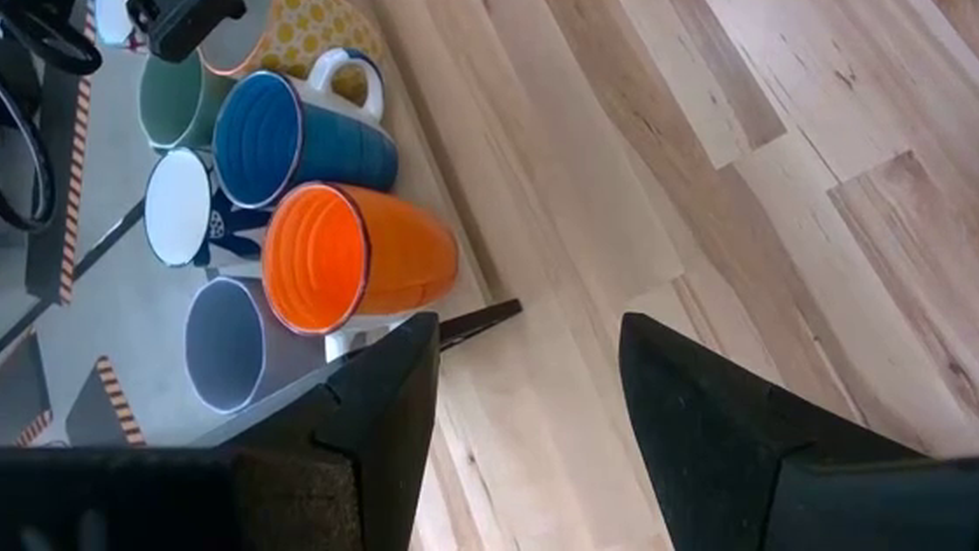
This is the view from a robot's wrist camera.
How wide is the orange mug located at (361,256), so I know how far to open the claw in cm? Leave out the unit.
8.1
Looking at this photo, is the green mug located at (186,90) or the orange mug located at (361,256) farther from where the picture was taken?
green mug
The orange mug located at (361,256), length end to end in cm? Leave out the unit.
12.1
camera to the handle located at (340,58) distance pls
Use cm. Leave out the unit.
34.9
